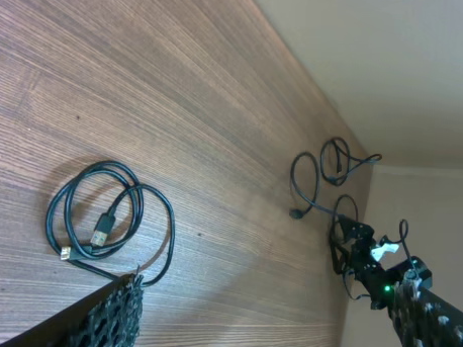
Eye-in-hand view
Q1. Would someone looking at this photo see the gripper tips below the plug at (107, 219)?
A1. yes

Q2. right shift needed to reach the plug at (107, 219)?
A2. no

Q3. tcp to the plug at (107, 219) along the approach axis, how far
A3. approx. 21.0 centimetres

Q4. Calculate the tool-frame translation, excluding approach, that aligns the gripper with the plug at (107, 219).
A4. left: 16.9 centimetres, down: 11.2 centimetres

